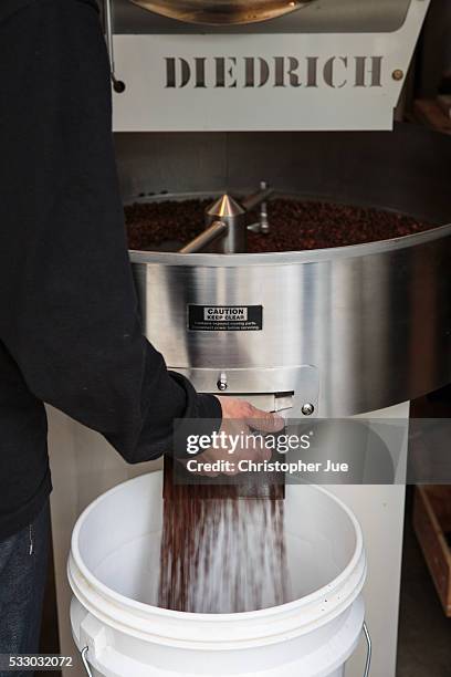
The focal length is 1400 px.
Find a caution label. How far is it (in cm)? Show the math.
Pixel: (224, 318)
Edges: (188, 318), (262, 319)
Size in the image = √((262 - 188)² + (319 - 318)²) = 74 px
True size ≈ 8.6 cm
Distance = focal length × true size / size in the image = 1400 × 8.6 / 74 = 162.7 cm
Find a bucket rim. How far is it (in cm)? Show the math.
Pixel: (227, 618)
Edges: (67, 572), (362, 587)
Size in the image = √((362 - 67)² + (587 - 572)²) = 295 px
True size ≈ 30.6 cm
Distance = focal length × true size / size in the image = 1400 × 30.6 / 295 = 145.2 cm
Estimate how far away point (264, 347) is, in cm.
164.6
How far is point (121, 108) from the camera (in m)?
1.902
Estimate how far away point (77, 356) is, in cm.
128.6
